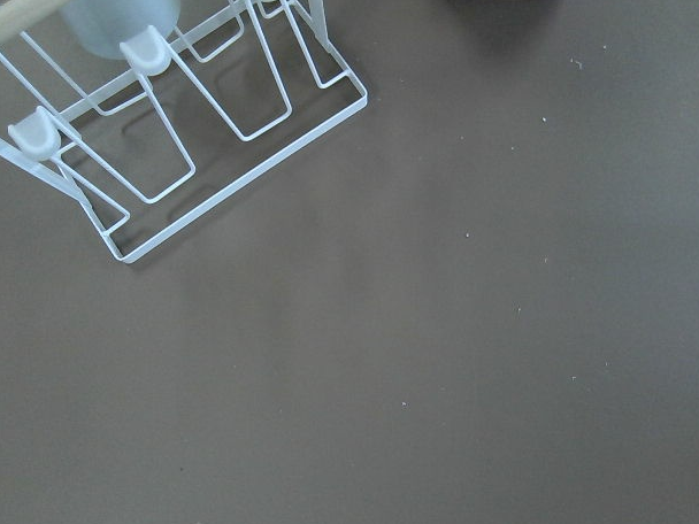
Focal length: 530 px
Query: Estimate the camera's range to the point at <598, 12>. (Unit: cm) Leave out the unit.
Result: 43.0
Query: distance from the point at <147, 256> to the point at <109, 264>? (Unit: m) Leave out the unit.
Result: 0.029
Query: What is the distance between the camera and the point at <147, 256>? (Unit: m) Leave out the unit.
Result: 0.405
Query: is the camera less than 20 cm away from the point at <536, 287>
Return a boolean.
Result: False
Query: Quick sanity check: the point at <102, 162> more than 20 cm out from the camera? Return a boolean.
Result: True
